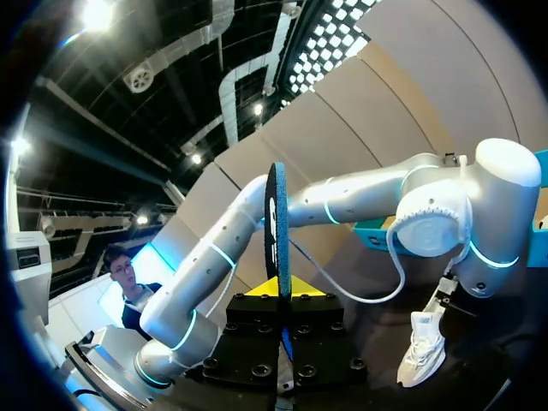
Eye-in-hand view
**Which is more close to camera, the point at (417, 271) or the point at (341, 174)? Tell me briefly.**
The point at (417, 271).

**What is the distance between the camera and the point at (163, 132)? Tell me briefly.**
Close to 418 cm.

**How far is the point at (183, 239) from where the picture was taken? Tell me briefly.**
180 cm from the camera.

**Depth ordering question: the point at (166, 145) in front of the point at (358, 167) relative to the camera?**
No

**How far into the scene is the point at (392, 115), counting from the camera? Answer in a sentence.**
It's roughly 169 cm from the lens.

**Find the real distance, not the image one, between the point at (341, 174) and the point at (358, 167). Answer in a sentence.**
The distance is about 23 cm.

